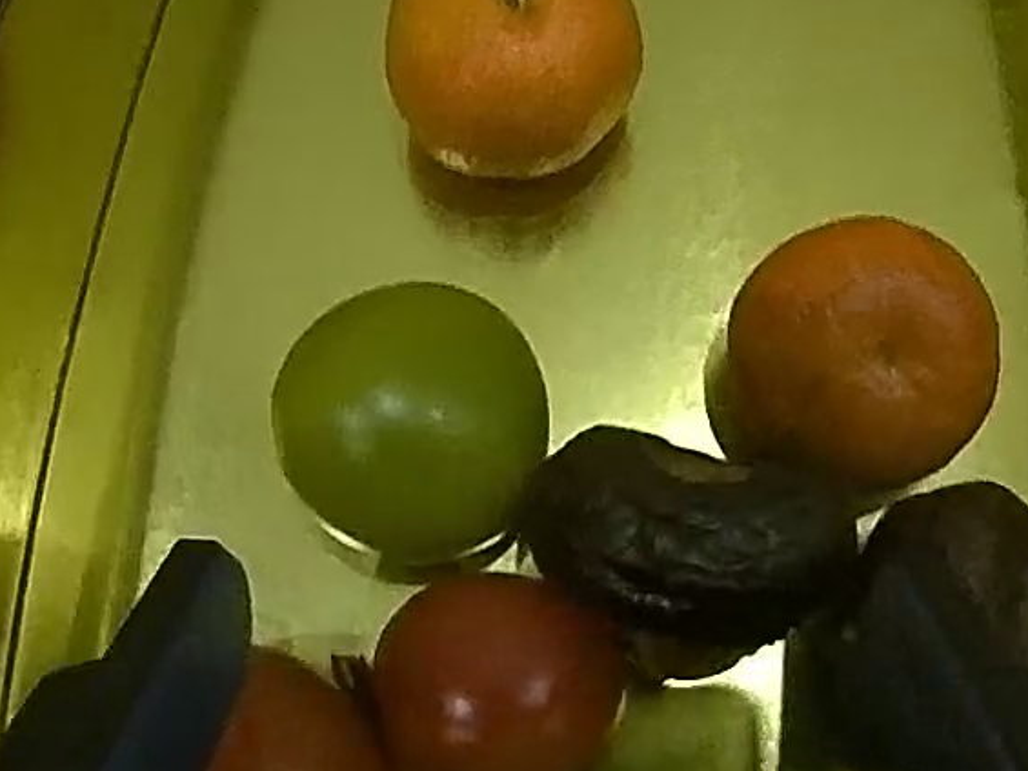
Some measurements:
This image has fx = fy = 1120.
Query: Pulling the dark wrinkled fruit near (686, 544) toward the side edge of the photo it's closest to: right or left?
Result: right
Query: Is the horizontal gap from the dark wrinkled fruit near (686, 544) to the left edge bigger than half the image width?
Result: yes
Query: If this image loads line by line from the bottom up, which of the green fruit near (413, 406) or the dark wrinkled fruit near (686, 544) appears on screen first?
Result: the dark wrinkled fruit
